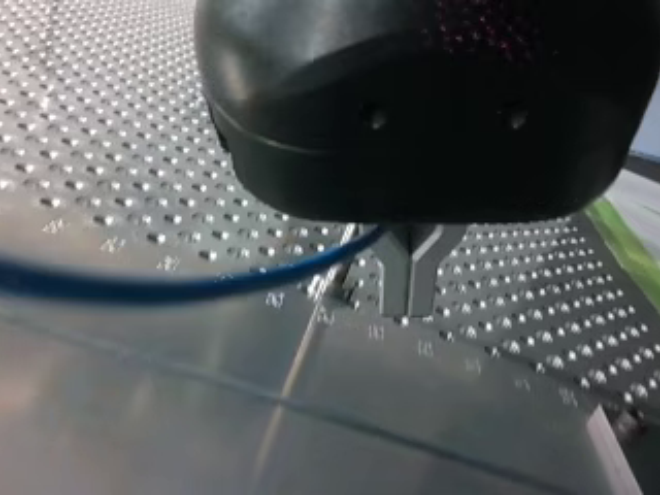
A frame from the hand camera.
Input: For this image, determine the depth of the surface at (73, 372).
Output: Estimated at 0.166m.
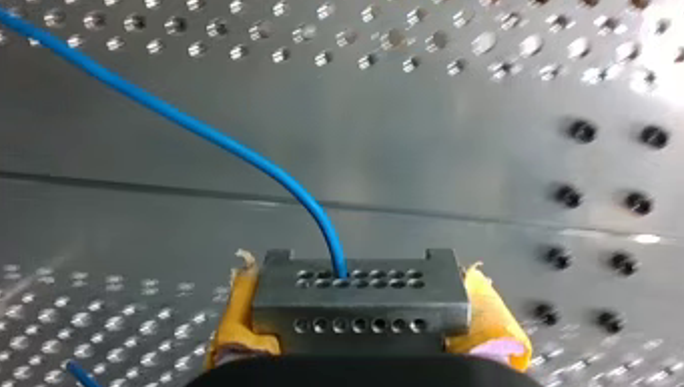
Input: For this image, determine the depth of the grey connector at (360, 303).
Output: Estimated at 0.112m.
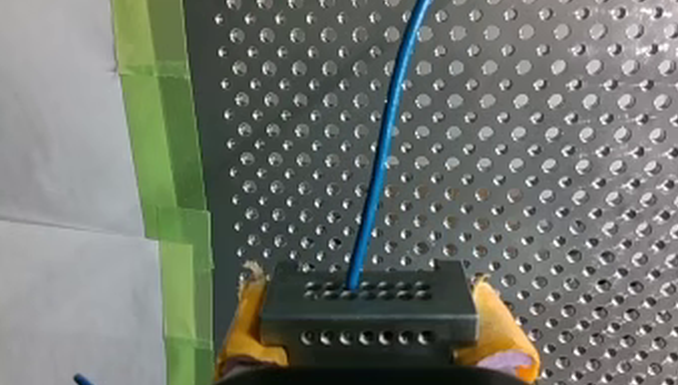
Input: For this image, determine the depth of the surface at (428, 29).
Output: Estimated at 0.370m.
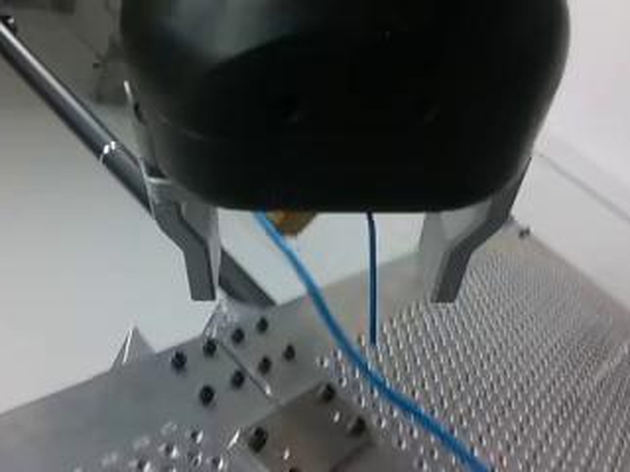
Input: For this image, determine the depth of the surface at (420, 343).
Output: Estimated at 0.556m.
